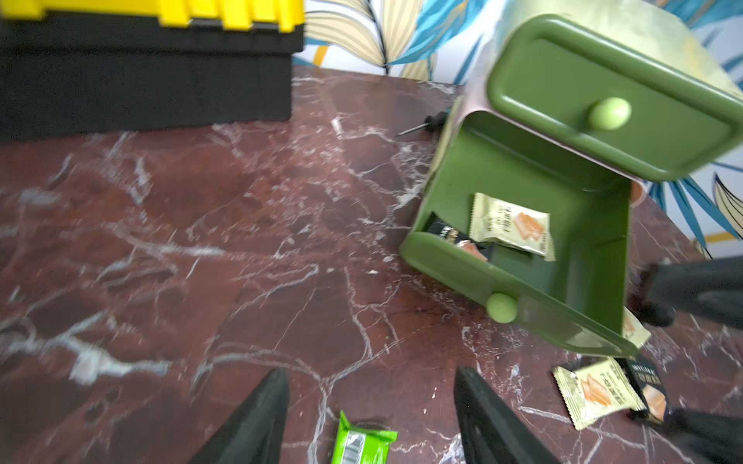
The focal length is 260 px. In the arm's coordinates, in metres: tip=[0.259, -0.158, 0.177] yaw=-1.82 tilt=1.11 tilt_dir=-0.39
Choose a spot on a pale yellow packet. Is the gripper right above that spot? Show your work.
Pale yellow packet: pixel (597, 392)
Going straight down, the gripper lands at: (320, 407)
Offset right in the image ≈ 0.289 m
Offset up in the image ≈ 0.015 m
Image right, in the arm's axes = (cos(yaw), sin(yaw)) = (cos(-1.82), sin(-1.82)) = (-0.247, -0.969)
Image up, in the arm's axes = (-sin(yaw), cos(yaw)) = (0.969, -0.247)
Move = offset right × image right + offset up × image up = 0.289 × (-0.247, -0.969) + 0.015 × (0.969, -0.247) = (-0.057, -0.284) m
Target = tip + move = (0.259, -0.158) + (-0.057, -0.284) = (0.202, -0.442) m
Length of the move = √((-0.057)² + (-0.284)²) = 0.290 m
Lined up (within 0.02 m)? 0.290 ≥ 0.02, so no
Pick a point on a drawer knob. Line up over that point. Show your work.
Drawer knob: pixel (610, 113)
Going straight down, the gripper lands at: (320, 407)
Offset right in the image ≈ 0.189 m
Offset up in the image ≈ 0.178 m
Image right, in the arm's axes = (cos(yaw), sin(yaw)) = (cos(-1.82), sin(-1.82)) = (-0.247, -0.969)
Image up, in the arm's axes = (-sin(yaw), cos(yaw)) = (0.969, -0.247)
Move = offset right × image right + offset up × image up = 0.189 × (-0.247, -0.969) + 0.178 × (0.969, -0.247) = (0.126, -0.227) m
Target = tip + move = (0.259, -0.158) + (0.126, -0.227) = (0.385, -0.385) m
Length of the move = √(0.126² + (-0.227)²) = 0.260 m
Lined up before the move (within 0.02 m)? 0.260 ≥ 0.02, so no
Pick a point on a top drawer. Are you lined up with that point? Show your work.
Top drawer: pixel (669, 124)
Going straight down, the gripper lands at: (320, 407)
Offset right in the image ≈ 0.240 m
Offset up in the image ≈ 0.173 m
Image right, in the arm's axes = (cos(yaw), sin(yaw)) = (cos(-1.82), sin(-1.82)) = (-0.247, -0.969)
Image up, in the arm's axes = (-sin(yaw), cos(yaw)) = (0.969, -0.247)
Move = offset right × image right + offset up × image up = 0.240 × (-0.247, -0.969) + 0.173 × (0.969, -0.247) = (0.108, -0.275) m
Target = tip + move = (0.259, -0.158) + (0.108, -0.275) = (0.367, -0.433) m
Length of the move = √(0.108² + (-0.275)²) = 0.295 m
Lined up (within 0.02 m)? 0.295 ≥ 0.02, so no
